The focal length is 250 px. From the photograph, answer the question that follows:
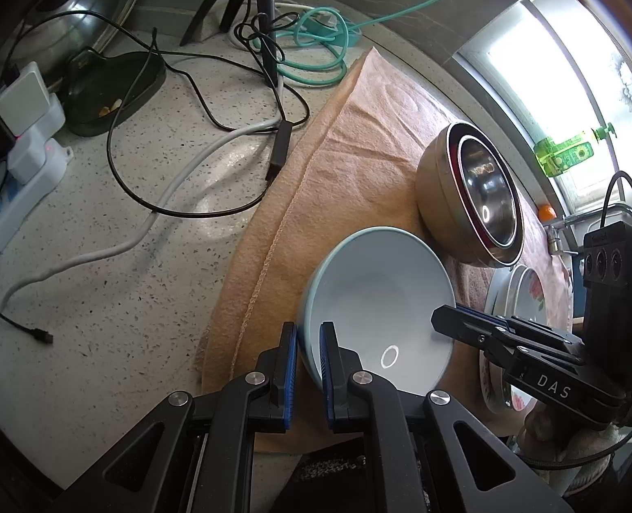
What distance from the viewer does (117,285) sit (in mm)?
148

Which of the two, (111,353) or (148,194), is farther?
(148,194)

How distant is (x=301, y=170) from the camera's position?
18.8cm

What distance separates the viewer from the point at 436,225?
196mm

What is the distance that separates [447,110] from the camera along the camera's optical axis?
32.7cm

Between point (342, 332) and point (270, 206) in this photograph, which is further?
point (270, 206)

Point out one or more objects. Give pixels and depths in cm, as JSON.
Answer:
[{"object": "blue bowl", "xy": [378, 303], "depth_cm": 16.2}]

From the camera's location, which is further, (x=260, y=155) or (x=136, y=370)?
(x=260, y=155)

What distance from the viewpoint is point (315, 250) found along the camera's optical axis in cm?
18.1

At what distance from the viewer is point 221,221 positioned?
0.629 feet

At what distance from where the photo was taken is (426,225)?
21.3 cm

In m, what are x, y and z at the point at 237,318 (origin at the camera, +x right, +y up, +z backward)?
(-0.049, -0.039, -0.148)

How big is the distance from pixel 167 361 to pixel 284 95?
291 mm

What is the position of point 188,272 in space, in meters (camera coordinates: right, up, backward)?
(-0.097, -0.011, -0.173)

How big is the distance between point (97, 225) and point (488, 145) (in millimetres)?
385

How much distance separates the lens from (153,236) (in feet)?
0.549

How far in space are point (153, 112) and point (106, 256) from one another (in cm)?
16.1

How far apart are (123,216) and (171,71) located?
7.53 inches
